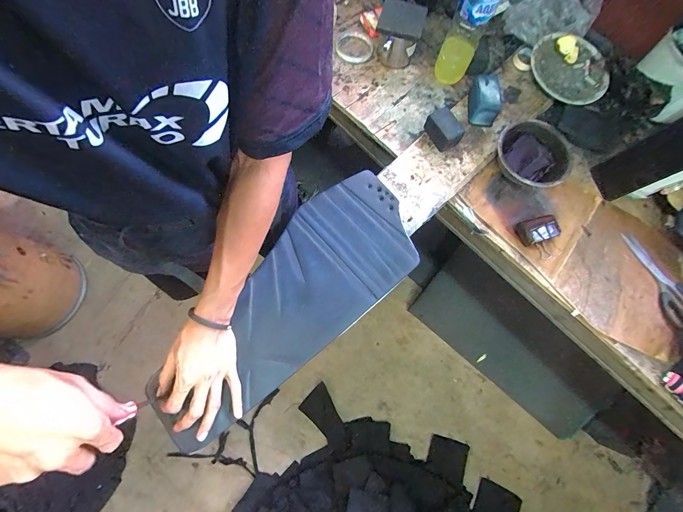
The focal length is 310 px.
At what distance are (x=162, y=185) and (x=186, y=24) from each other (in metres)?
0.18

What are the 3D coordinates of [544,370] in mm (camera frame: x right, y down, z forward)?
(779, 441, 1181)

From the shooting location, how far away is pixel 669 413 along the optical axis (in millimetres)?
568

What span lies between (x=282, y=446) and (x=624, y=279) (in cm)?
125.5

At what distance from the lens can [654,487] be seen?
1235 mm

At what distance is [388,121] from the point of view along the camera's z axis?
63.7 centimetres

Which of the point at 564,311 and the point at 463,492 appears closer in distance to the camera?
the point at 564,311

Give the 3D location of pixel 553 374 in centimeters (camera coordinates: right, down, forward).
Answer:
(80.3, 44.8, 116.5)

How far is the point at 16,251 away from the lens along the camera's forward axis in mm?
1080

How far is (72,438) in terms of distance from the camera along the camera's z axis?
0.26 meters

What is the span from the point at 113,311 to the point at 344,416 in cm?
109.2

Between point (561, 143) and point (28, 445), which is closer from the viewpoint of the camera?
point (28, 445)

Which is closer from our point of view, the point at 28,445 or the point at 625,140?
the point at 28,445

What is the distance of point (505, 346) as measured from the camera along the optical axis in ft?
4.07

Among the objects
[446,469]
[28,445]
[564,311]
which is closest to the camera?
[28,445]

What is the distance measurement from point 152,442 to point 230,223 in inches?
51.18

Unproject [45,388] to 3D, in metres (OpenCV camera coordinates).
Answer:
(-0.249, 0.111, 0.258)

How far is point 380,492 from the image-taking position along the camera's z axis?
3.620ft

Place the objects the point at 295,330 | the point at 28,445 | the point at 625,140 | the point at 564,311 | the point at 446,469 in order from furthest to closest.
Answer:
1. the point at 446,469
2. the point at 625,140
3. the point at 564,311
4. the point at 295,330
5. the point at 28,445

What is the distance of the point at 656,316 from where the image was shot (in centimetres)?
57.0

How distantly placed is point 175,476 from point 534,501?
144.6 centimetres

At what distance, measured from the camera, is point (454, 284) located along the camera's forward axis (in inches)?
50.45

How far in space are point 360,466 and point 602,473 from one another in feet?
3.30
